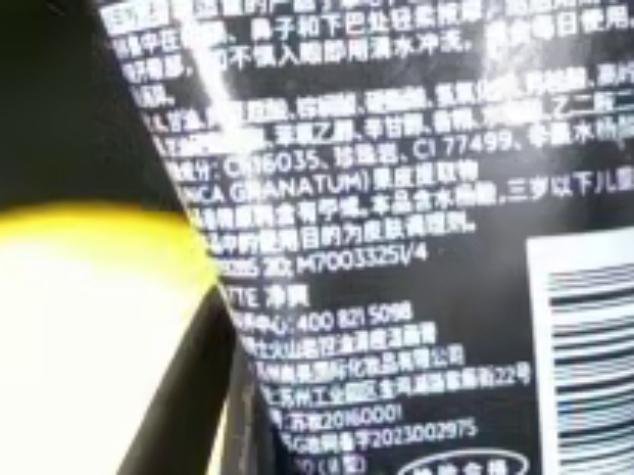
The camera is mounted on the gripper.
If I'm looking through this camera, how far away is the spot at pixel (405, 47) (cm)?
7.8 cm.
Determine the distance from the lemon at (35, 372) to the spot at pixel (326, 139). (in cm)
11.5 cm.
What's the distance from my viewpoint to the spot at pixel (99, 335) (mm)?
179 mm.
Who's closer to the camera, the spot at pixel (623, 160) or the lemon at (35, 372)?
The spot at pixel (623, 160).
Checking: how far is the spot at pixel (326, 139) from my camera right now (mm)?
81 mm.
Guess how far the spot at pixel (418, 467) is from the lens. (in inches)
3.6 in.
